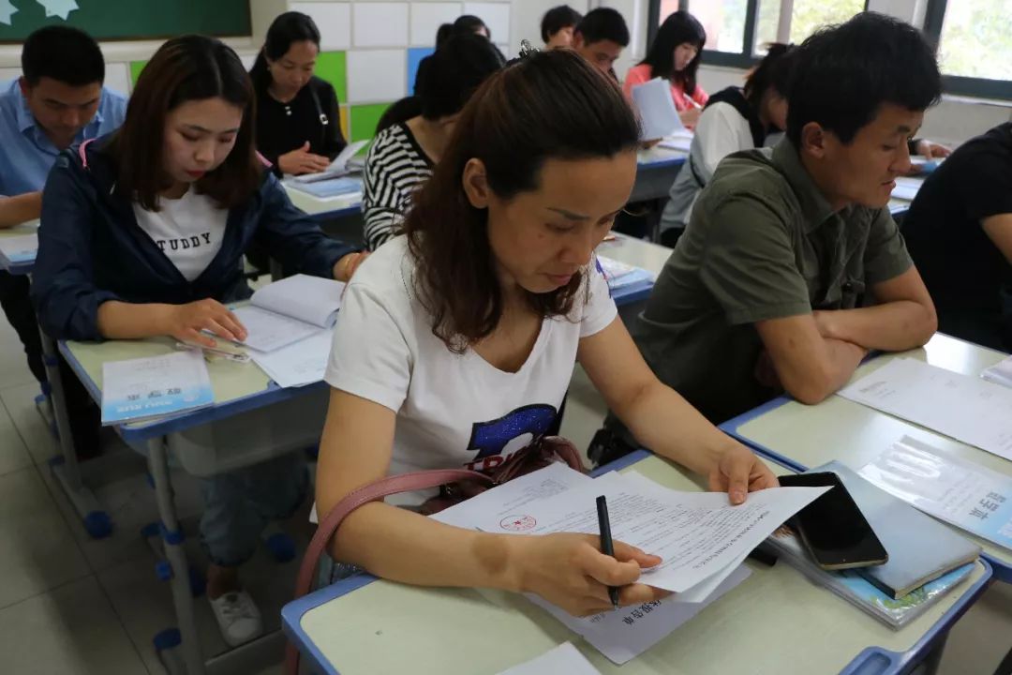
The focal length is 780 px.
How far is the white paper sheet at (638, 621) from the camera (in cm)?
84.2
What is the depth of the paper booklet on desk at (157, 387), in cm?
135.6
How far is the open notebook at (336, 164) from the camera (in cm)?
310.6
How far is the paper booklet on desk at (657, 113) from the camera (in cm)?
371.7
